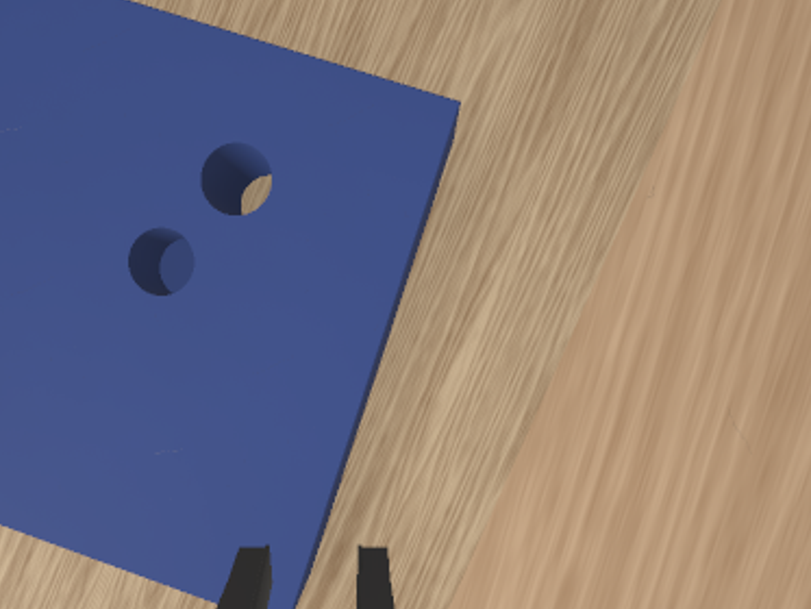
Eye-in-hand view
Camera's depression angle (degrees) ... 88
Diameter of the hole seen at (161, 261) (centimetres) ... 2.6
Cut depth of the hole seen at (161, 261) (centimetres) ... 2.9
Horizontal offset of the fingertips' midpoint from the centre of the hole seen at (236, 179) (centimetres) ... 10.7
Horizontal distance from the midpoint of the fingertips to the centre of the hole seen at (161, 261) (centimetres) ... 10.1
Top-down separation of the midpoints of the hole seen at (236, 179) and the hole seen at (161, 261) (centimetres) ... 4.2
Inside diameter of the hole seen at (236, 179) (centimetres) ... 2.7
